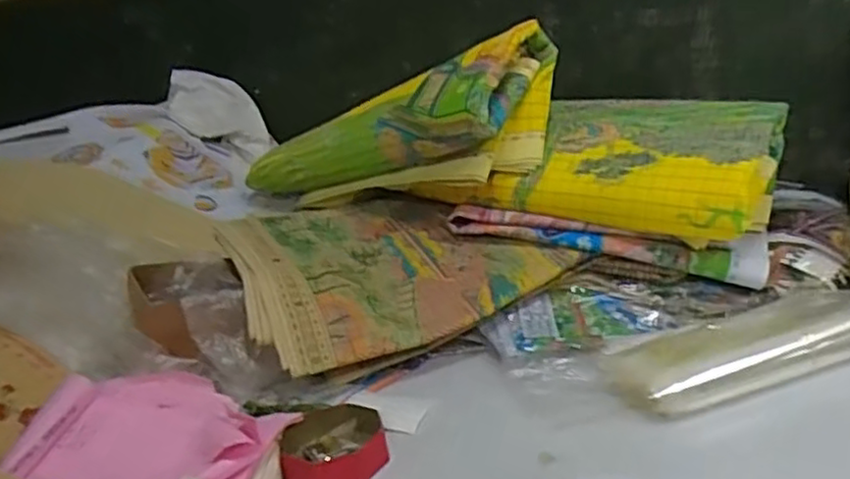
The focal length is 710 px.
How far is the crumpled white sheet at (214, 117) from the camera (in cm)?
149.8
